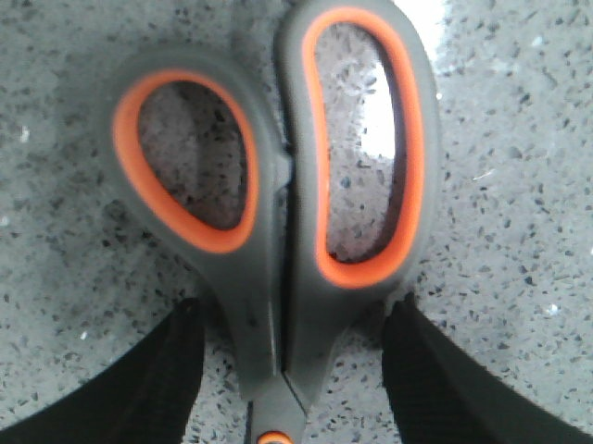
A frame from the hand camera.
[request] How far off is point x=152, y=127 from point x=565, y=129? I need it in centimeters. Round it. Tell me briefly.
[reply] Close to 10 centimeters.
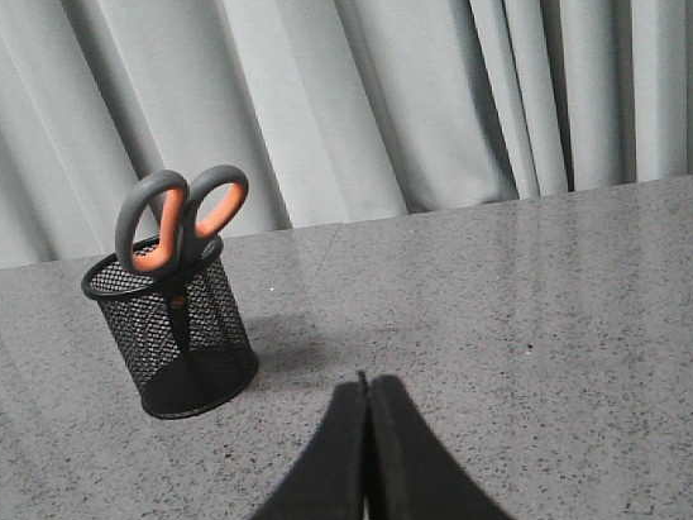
[request] How far off is point x=466, y=256 from point x=190, y=415? I need it in centimeters. Round it. Tell me briefly.
[reply] Close to 25 centimeters.
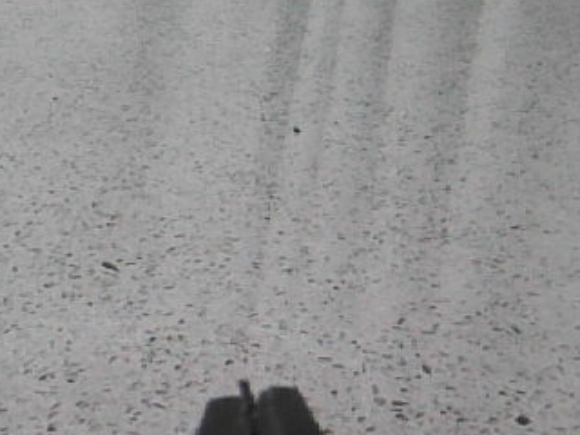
[request] How far off is point x=104, y=348 from point x=403, y=78? I need it in centimeters. Round it. Tell me briefly.
[reply] Close to 23 centimeters.
